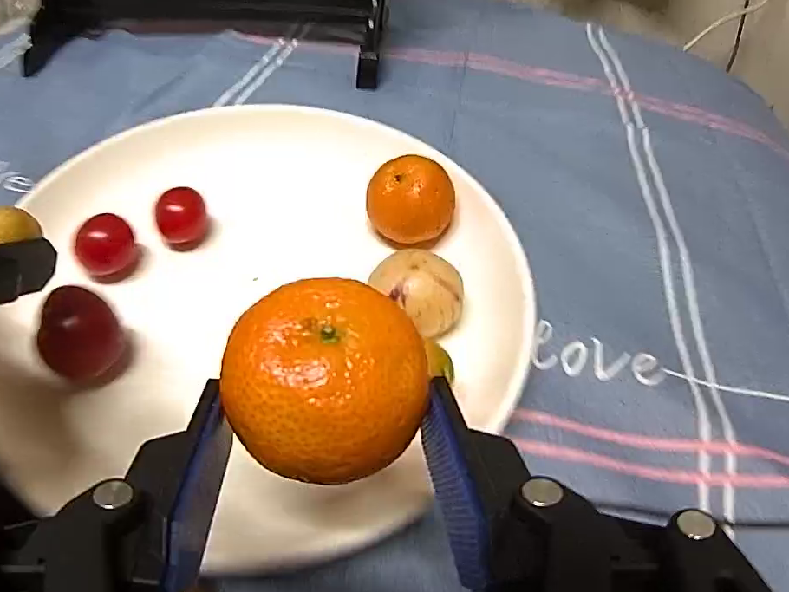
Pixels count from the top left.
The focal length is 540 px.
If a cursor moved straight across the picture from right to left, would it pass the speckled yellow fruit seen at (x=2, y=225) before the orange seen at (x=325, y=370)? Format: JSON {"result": "no"}
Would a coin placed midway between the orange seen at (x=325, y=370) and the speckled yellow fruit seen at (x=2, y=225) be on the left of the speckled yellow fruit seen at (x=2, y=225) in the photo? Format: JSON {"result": "no"}
